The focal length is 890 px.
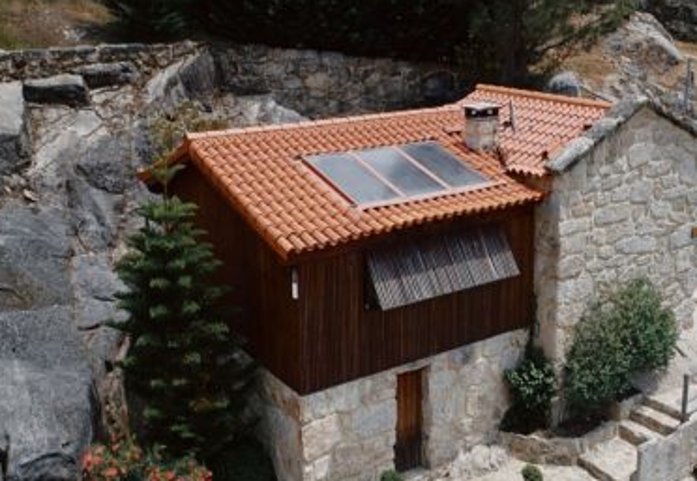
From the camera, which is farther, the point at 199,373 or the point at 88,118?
the point at 88,118

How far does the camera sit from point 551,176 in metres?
16.3

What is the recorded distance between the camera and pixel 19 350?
1486cm

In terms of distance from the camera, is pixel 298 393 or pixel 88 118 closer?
pixel 298 393

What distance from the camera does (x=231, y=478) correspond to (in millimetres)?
15093

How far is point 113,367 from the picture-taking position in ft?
52.6

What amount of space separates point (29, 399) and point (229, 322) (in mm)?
3599

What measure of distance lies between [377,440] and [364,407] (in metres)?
0.72

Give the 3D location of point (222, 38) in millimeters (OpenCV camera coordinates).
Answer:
(-3523, -5657, 25552)

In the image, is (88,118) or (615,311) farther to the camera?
(88,118)

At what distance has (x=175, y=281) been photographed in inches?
566

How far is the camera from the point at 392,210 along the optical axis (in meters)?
15.0

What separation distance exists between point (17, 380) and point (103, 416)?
1618 millimetres

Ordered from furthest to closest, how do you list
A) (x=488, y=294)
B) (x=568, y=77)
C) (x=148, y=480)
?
(x=568, y=77) > (x=488, y=294) > (x=148, y=480)

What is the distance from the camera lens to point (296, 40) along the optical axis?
25.7 m

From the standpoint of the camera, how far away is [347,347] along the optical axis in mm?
14833

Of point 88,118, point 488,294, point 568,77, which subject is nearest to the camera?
point 488,294

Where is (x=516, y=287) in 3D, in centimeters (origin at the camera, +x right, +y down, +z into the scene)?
(320, 90, 1682)

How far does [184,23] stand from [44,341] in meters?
12.0

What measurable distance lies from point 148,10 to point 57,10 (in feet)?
10.2

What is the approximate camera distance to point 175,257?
14.4 metres

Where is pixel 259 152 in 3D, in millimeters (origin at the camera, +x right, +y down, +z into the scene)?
(-1574, -1560, 16097)

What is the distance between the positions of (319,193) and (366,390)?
3.45 metres
